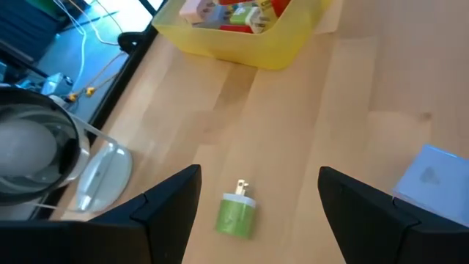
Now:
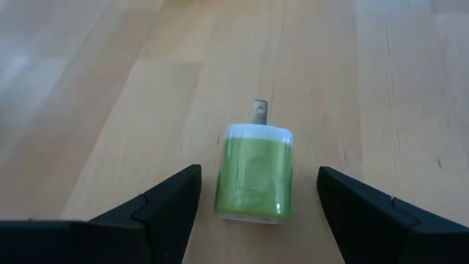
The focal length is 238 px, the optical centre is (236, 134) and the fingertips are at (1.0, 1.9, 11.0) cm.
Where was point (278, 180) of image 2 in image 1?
[240, 220]
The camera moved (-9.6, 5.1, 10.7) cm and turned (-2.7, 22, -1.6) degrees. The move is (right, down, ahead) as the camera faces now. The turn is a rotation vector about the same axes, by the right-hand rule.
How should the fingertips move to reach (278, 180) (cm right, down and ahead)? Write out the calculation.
In image 1: (240, 220)
Lens distortion: small
With the camera's turn undone = (240, 220) rotated by (2.7, -22, 1.6) degrees = (143, 212)
Parallax in x = 143 - 278 = -135 px
Pixels from centre = 143 - 236 = -93 px
Depth = (focal length · move right - pixels from centre · move ahead) / parallax = (238 · (-9.6) - (-93) · 10.7) / (-135) = (-2284.8 - (-995.1)) / (-135) = -1289.7 / (-135) = 9.6 cm
Right of the camera = (x - centre x) · depth / focal length = (278 - 236) · 9.6 / 238 = 1.7 cm
Down from the camera = (y - centre y) · depth / focal length = (180 - 134) · 9.6 / 238 = 1.9 cm
Offset = (right, down, depth) - fingertips = (1.7, 1.9, 9.6) - (1.0, 1.9, 11.0) = (0.7, 0.0, -1.4) cm
Between the fingers? yes
